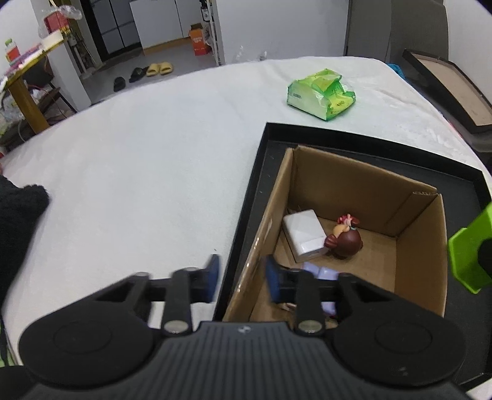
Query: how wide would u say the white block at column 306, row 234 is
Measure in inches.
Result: Roughly 1.5 inches
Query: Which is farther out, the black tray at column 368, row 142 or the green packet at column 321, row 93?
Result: The green packet
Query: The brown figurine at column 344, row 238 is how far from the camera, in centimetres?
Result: Roughly 20.7 centimetres
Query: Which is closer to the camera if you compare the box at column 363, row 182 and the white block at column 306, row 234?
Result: The box
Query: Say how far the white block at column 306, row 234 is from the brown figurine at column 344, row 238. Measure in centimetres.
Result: Roughly 3.9 centimetres
